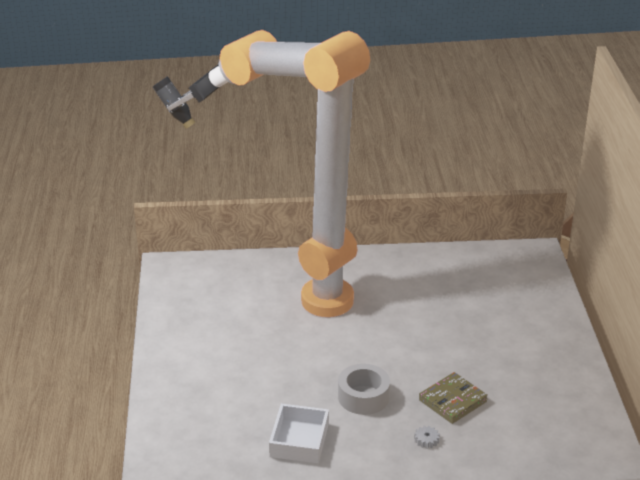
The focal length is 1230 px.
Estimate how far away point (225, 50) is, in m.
2.804
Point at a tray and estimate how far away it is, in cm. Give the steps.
Location: (299, 433)
Edge pixels: (273, 429), (325, 436)
Span in the image = √((325 - 273)² + (436 - 429)²) = 52 px
True span ≈ 11.2 cm
Distance from the camera = focal length × true span / span in the image = 1230 × 11.2 / 52 = 264.9 cm
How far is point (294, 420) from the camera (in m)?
2.608
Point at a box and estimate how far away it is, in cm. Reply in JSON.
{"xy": [453, 397], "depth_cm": 264.0}
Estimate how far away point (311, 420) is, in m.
2.600
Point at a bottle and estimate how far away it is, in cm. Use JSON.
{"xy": [172, 98], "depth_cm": 298.6}
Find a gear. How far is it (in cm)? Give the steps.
Location: (426, 437)
Edge pixels: (414, 437), (439, 437)
Span in the image = 439 - 414 = 25 px
True span ≈ 5.2 cm
Distance from the camera = focal length × true span / span in the image = 1230 × 5.2 / 25 = 255.8 cm
